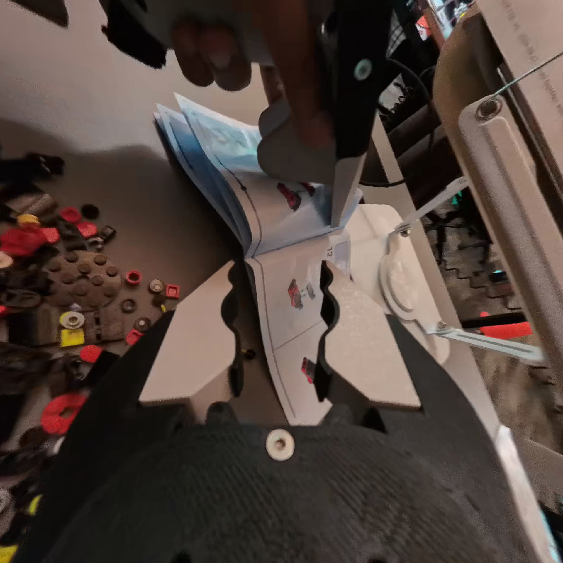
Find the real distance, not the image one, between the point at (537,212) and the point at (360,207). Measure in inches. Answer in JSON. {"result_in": 7.1}
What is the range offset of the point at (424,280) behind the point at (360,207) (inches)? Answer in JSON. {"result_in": 1.7}
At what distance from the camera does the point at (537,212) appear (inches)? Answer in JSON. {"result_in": 5.0}
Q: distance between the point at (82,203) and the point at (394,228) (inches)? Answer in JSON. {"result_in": 12.4}
